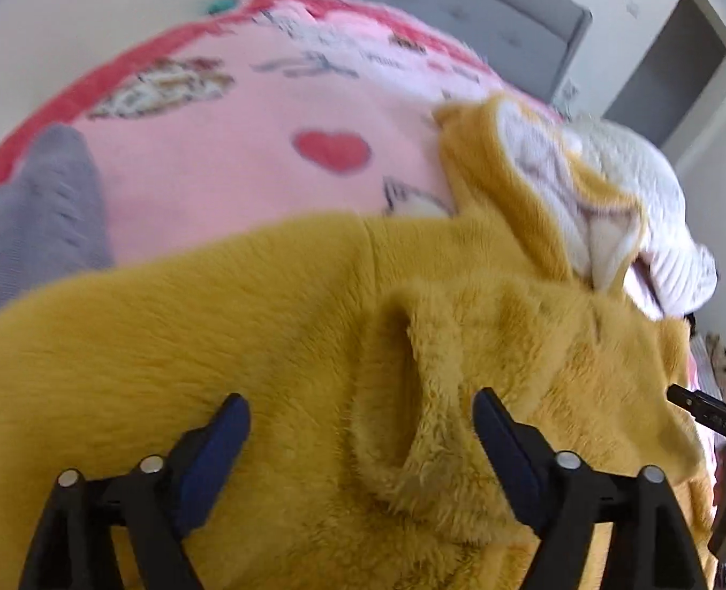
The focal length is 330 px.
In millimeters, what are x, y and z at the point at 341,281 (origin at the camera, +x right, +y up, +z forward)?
(-11, 7, 171)

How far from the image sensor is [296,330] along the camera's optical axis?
5.56 inches

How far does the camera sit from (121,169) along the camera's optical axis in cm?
22.3

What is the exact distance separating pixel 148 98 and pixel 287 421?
16.79 inches

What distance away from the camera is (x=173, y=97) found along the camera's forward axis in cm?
30.8

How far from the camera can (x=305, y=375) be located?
0.137 m

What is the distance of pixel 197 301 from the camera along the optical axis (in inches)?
4.41

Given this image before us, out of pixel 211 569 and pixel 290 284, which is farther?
pixel 290 284

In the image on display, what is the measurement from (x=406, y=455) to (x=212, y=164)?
27.2 centimetres

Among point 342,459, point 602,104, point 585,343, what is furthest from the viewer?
point 602,104

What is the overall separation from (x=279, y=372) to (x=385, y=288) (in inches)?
3.24

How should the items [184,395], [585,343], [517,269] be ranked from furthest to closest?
[517,269] > [585,343] > [184,395]

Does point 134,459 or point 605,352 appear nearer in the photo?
point 134,459

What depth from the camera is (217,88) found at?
34.3 cm

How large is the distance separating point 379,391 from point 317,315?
45mm

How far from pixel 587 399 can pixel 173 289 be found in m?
0.218

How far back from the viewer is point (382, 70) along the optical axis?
22.39 inches

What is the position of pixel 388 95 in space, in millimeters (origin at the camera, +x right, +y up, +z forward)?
(42, 331, 476)

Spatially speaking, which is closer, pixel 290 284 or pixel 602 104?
pixel 290 284

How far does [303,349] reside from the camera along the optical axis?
0.141 metres

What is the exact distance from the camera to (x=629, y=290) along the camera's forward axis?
39.3 cm

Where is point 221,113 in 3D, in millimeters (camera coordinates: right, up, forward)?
(-158, 207, 308)

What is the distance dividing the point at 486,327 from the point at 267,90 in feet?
1.331
